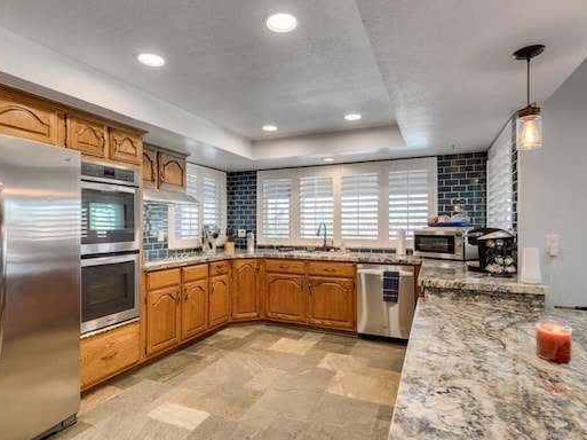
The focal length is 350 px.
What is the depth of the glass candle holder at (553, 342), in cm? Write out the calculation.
Edges: (554, 320), (554, 362)
Physical size ≈ 13.5 cm
Size in the image = 362 - 320 = 42 px
Depth = focal length · physical size / size in the image = 350 · 13.5 / 42 = 112.5 cm
